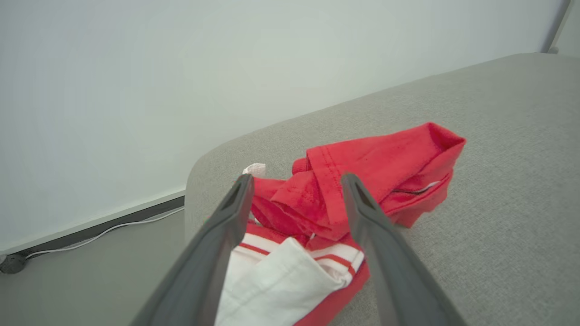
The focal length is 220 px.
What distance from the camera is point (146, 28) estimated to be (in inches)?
18.87

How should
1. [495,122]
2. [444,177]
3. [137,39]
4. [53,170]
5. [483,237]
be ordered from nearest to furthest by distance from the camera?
[444,177] < [483,237] < [495,122] < [137,39] < [53,170]

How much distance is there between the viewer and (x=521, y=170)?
22.1cm

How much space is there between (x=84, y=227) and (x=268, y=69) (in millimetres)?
755

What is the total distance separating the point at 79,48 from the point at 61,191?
442 millimetres

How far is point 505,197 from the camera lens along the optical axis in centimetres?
20.2

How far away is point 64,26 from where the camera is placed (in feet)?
1.41

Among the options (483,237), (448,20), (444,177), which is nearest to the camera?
(444,177)

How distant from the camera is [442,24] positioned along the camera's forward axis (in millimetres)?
668

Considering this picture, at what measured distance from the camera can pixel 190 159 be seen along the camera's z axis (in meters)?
0.71

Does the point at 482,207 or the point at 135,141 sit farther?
the point at 135,141

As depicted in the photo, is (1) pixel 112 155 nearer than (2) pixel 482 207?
No

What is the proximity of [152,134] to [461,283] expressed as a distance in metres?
0.71

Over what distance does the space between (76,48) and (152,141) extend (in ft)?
0.88

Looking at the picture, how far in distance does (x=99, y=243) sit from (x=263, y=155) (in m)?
0.65

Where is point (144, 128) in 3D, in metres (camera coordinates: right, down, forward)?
(-0.400, -0.091, 0.609)

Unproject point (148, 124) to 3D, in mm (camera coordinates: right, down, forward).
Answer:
(-387, -102, 606)

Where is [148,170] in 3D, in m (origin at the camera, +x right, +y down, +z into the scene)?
(-0.442, 0.028, 0.690)

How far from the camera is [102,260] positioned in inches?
23.08

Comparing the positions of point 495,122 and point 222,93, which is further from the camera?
point 222,93

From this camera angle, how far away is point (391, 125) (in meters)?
0.31

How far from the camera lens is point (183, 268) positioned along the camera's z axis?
0.204ft

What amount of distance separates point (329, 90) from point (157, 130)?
0.53 meters
